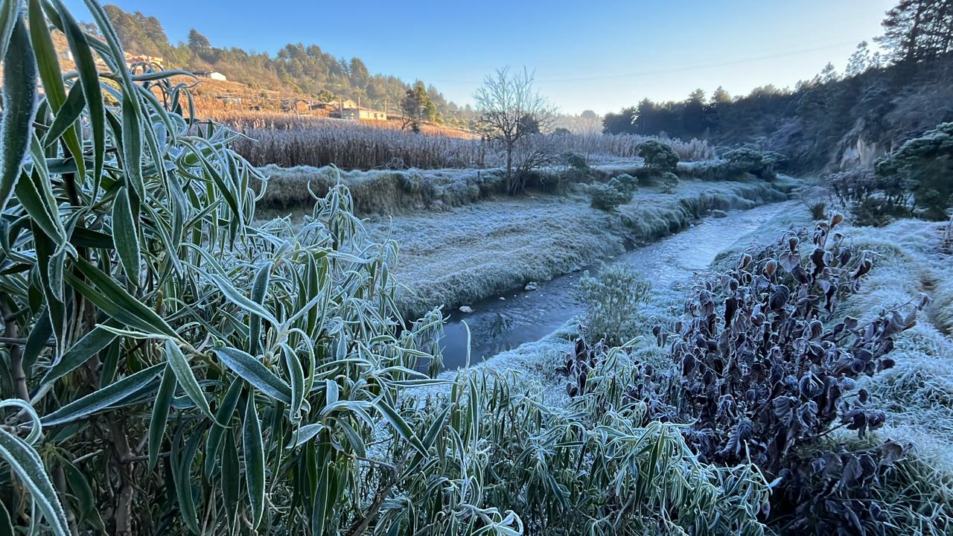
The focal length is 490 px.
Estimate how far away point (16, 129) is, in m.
1.247
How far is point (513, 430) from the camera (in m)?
1.822
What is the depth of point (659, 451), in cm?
165.4
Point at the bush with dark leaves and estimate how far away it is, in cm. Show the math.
Pixel: (788, 377)
Endpoints: (765, 251), (817, 532)
Apparent size = √((817 - 765)² + (532 - 251)²) = 286 px
Actual size ≈ 120.0 cm
Distance = focal length × actual size / apparent size = 490 × 120.0 / 286 = 205.6 cm
